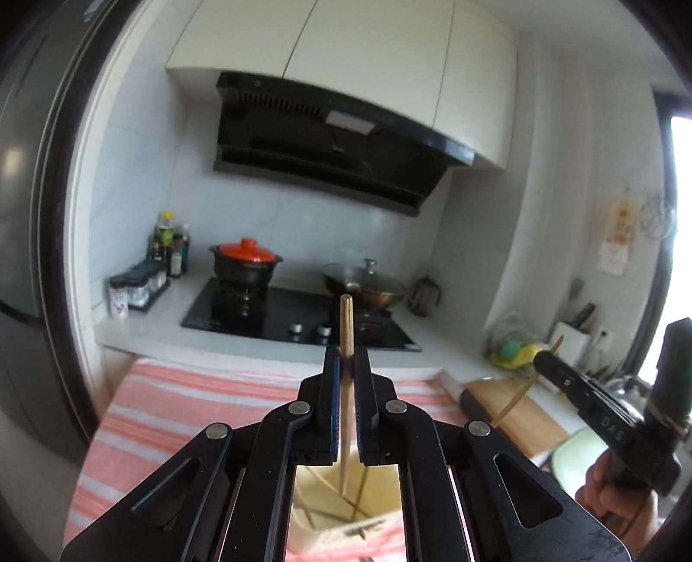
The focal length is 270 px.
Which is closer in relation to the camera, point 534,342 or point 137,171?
point 137,171

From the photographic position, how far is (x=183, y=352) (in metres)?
0.533

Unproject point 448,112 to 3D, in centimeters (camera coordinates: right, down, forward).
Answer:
(35.0, -57.3, 73.1)

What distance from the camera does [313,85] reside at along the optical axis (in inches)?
24.16

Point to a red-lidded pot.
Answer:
(246,259)

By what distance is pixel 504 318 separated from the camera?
89.0 cm

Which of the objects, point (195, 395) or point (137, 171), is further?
point (137, 171)

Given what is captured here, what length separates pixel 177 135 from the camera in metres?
0.769

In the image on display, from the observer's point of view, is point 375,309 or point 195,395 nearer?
point 195,395

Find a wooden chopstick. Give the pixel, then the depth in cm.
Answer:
(346, 320), 14.3 cm

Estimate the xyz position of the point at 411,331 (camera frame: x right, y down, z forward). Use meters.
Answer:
(0.254, 0.194, 1.008)

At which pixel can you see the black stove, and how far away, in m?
(276, 315), 0.841 m

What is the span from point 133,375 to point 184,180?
79.4cm

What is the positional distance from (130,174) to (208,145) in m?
0.440

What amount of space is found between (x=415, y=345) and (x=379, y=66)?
3.058ft

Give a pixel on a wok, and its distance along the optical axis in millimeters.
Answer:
[363, 285], 844 millimeters

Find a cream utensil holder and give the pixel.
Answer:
(376, 502)

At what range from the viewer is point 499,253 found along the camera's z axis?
0.882m

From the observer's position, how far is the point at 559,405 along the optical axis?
623 millimetres

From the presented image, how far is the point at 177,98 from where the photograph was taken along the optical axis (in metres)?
0.632

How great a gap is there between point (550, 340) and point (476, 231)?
0.542 m

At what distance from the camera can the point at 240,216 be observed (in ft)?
3.335
